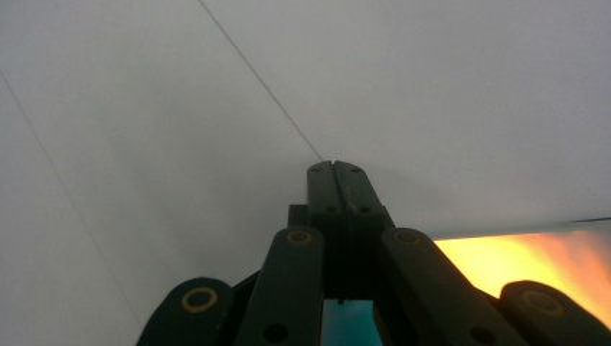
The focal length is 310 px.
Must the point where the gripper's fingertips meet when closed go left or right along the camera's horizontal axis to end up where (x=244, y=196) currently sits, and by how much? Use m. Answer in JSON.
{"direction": "left", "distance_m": 0.032}

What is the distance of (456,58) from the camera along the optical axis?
0.114 metres

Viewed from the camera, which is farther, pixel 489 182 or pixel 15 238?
pixel 15 238

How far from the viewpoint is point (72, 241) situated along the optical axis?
0.125m

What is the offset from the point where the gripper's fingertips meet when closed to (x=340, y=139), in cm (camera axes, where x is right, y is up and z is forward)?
(0.4, 1.9, 0.3)

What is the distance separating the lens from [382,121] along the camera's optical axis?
0.115 meters

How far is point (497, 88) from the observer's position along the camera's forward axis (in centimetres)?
11.0

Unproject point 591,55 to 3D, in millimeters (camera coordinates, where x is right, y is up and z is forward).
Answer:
(99, 41, 108)

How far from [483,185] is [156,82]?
13.2cm

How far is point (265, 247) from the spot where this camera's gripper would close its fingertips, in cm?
3.1

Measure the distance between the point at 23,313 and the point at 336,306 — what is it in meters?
0.127

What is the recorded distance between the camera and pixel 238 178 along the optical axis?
0.391ft

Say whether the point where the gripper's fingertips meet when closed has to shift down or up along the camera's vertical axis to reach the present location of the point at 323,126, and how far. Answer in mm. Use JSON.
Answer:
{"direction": "up", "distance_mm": 24}

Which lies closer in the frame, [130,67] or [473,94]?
[473,94]

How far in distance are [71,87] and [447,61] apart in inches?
6.09

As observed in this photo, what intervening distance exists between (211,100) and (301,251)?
3.27 inches

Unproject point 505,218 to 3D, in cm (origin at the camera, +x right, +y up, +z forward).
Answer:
(6.7, -1.5, 10.5)

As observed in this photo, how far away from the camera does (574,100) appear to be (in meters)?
0.107

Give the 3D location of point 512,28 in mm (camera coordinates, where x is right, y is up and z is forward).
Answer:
(75, 52, 113)

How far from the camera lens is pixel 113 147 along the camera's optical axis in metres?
0.128

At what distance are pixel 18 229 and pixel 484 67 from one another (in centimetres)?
19.5

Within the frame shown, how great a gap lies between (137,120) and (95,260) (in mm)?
58

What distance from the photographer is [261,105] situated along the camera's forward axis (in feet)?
0.399

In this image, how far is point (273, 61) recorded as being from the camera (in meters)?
0.123
